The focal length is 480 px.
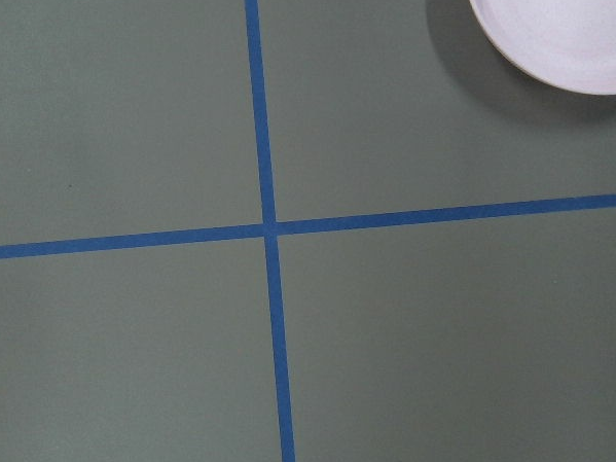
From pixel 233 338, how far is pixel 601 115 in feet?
1.08

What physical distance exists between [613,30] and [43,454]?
54.7 cm

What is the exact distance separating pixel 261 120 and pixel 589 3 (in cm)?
26.8

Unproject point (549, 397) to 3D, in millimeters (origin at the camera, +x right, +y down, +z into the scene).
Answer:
(185, 127, 364)

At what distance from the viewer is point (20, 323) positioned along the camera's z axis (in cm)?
36.8

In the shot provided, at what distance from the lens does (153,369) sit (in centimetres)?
36.6

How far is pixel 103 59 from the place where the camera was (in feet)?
1.22

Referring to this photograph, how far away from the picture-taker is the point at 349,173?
369 mm

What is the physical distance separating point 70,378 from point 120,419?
1.99 inches

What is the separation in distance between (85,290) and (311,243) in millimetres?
178

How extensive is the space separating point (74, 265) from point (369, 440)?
265 millimetres

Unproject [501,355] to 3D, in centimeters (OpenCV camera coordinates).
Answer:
(14.8, 9.5, 36.5)

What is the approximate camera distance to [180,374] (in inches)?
14.42

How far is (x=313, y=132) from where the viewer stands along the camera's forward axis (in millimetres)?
370

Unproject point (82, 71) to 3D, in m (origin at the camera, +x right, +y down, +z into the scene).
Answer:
(-0.176, -0.125, 0.372)

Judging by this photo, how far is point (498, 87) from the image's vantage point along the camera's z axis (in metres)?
0.37

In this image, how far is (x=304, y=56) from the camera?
0.37 meters

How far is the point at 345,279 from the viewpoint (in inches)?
14.46
